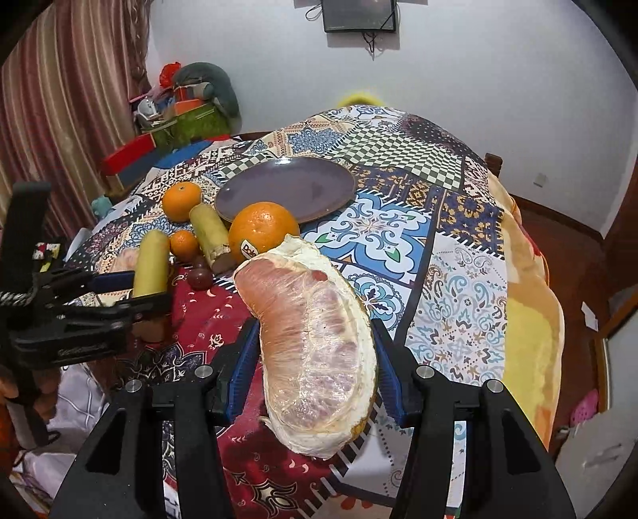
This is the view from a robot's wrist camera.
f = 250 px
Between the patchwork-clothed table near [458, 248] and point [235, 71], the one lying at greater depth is point [235, 71].
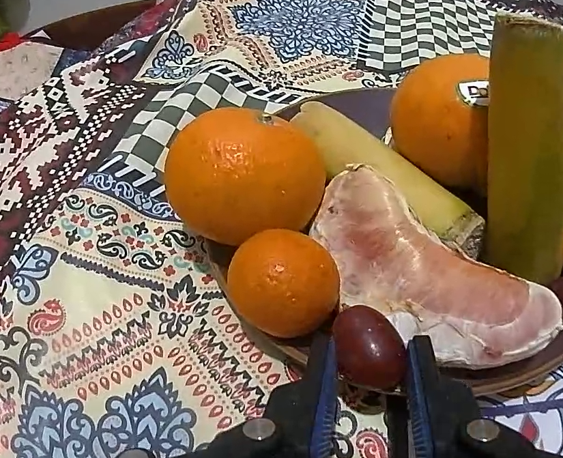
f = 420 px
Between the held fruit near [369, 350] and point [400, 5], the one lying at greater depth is point [400, 5].
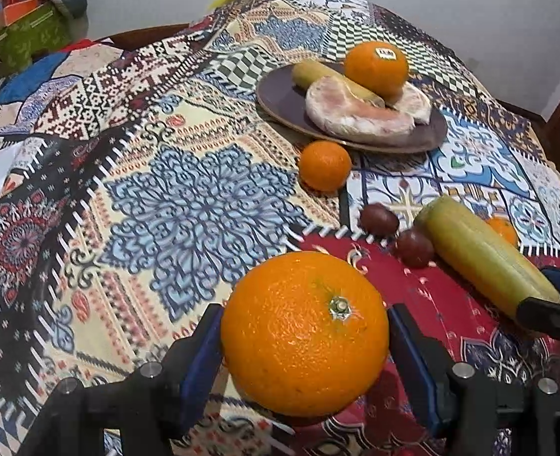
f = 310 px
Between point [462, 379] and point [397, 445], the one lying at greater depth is point [397, 445].
